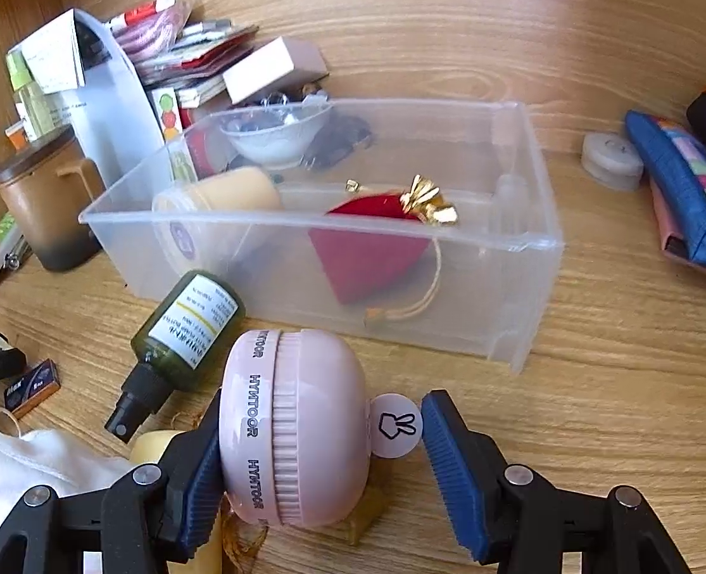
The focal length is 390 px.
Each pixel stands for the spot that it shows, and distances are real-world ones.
> Calculate the distance from point <442, 307> to point <315, 549>. Roughly is fine. Reply in plain English.
I get 11cm.
> At what distance from the camera does point <315, 549> appear? Roughly is fine. Reply in plain English.
About 12cm.
> Report the depth value at point <390, 337>. Roughly is fine. Reply in plain English.
19cm.
> Camera-to-point <122, 266> range? Roughly is fine. Reply in plain English.
22cm, roughly.
> Relative to the camera, is point <460, 272> nearer than point <584, 12>? True or false?
True
> How far apart, point to point, are point <460, 272> and point <380, 320>? Roughly is fine. Reply in plain English.
Straight line: 5cm.
